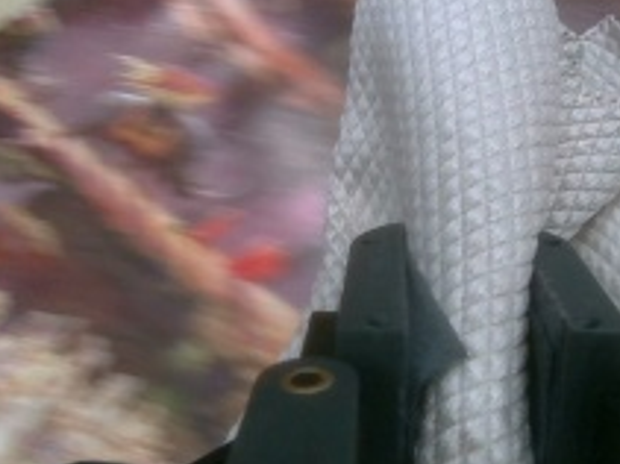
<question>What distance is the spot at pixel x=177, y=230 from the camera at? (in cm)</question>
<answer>12.7 cm</answer>
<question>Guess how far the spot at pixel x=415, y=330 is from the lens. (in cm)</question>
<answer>7.5 cm</answer>
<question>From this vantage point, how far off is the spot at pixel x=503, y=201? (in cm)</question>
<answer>7.9 cm</answer>
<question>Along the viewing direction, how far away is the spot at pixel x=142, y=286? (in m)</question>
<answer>0.123 m</answer>
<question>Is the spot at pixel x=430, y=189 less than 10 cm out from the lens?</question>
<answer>Yes</answer>
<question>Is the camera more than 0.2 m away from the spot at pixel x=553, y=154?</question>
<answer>No</answer>
